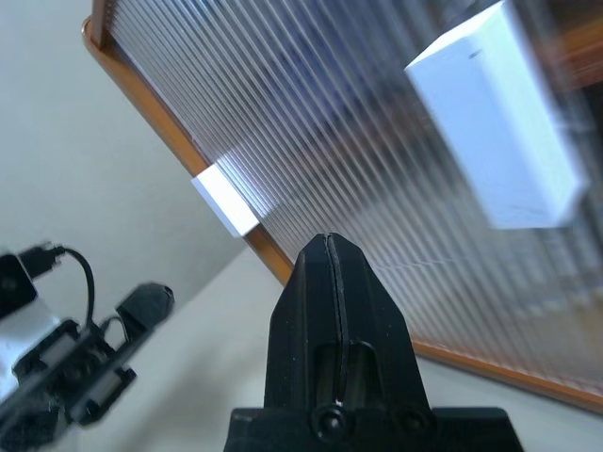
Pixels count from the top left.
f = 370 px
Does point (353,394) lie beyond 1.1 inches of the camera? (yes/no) Yes.
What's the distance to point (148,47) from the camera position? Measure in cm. 25.8 centimetres, roughly.
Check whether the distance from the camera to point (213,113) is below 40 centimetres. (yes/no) Yes.
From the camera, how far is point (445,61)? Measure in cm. It's roughly 9.8 centimetres from the lens.
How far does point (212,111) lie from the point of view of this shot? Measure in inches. It's roughly 10.1 inches from the lens.
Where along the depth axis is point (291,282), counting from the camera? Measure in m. I'd estimate 0.084 metres.
